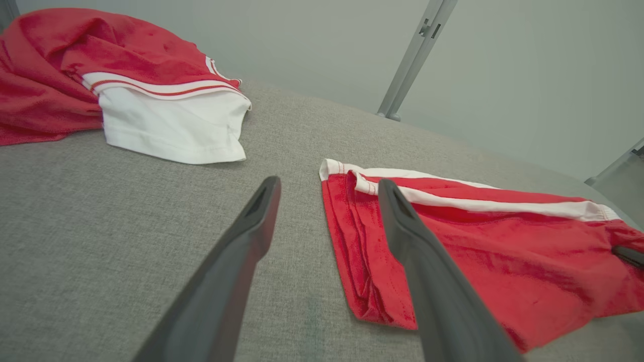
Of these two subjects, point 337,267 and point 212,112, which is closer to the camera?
point 337,267

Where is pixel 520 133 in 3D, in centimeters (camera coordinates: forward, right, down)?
(79.0, 65.1, -12.4)

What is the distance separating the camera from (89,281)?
12.6cm

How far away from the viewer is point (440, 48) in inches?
24.27

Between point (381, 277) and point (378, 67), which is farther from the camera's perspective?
point (378, 67)

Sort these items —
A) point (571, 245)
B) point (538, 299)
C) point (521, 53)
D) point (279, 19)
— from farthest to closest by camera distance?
point (521, 53)
point (279, 19)
point (571, 245)
point (538, 299)

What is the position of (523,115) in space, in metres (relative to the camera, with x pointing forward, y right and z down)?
(0.745, 0.625, -0.172)

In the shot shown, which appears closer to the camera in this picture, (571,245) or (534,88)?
(571,245)

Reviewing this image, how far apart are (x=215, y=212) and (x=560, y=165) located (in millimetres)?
1197

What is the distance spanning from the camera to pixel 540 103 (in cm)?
71.9

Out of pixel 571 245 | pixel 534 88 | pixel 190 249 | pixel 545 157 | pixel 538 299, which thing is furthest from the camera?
pixel 545 157

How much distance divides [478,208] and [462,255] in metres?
0.051

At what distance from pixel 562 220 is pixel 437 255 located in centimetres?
28.5

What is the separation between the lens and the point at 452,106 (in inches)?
28.47

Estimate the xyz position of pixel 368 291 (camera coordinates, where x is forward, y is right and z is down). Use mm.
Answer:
(158, 30, 78)

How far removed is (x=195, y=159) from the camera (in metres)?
0.200

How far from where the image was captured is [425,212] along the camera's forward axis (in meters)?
0.219

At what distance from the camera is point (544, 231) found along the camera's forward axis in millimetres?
233

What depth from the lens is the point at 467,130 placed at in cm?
77.8

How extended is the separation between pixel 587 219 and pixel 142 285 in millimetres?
413

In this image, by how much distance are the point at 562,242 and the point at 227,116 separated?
0.341m

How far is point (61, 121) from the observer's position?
17.8cm

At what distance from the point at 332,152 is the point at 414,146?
139 mm
